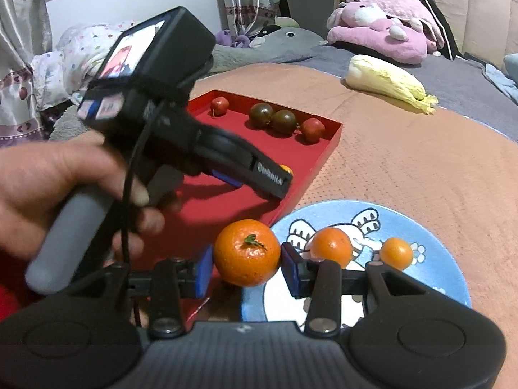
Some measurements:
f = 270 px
[request] How far away does the bench at (402, 163) sit from the point where this was shot?
A: 12.9 inches
B: 6.2 inches
[reply] A
[request] Planning a pinch grasp on the stemmed orange at (246, 258): how wide is it?
A: 1.3 inches
B: 2.1 inches
C: 0.9 inches
D: 0.5 inches
[reply] A
[request] Work out how far the cabbage at (388, 82) is from the camera's viewpoint.
A: 18.4 inches
B: 33.7 inches
[reply] A
[request] I'm trying to figure out if the stemmed orange at (246, 258) or the blue plate at (431, 235) is closer to the camera. Which?
A: the blue plate
B: the stemmed orange
[reply] B
